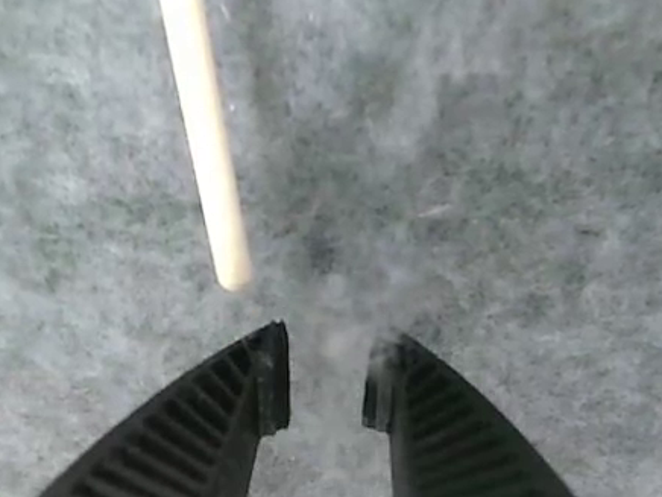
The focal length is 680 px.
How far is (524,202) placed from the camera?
0.382ft

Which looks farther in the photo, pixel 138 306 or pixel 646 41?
pixel 138 306

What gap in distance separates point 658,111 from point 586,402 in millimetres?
57

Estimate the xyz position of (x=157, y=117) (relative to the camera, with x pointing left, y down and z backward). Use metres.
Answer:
(0.029, -0.022, -0.114)

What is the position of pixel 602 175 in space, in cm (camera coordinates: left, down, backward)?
(-4.5, -1.2, -11.4)

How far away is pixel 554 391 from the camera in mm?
133

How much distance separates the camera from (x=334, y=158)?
0.115 metres

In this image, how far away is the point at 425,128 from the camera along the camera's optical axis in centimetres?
11.1

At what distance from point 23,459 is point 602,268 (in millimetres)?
123

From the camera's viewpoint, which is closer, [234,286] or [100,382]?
[234,286]

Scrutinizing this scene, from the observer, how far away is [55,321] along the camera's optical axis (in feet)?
0.429

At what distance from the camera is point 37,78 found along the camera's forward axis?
0.112 m

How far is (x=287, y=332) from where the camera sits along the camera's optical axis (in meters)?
0.129

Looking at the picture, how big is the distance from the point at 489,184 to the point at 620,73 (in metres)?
0.026

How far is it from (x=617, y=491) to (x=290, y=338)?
7.6cm

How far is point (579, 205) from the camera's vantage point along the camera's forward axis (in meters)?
0.116

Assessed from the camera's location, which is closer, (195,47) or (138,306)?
(195,47)

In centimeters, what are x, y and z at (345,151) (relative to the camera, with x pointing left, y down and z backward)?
(-0.2, -1.6, -11.4)

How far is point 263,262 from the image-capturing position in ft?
0.405

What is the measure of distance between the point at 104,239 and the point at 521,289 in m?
0.076

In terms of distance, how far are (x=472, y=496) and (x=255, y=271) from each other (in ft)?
0.183
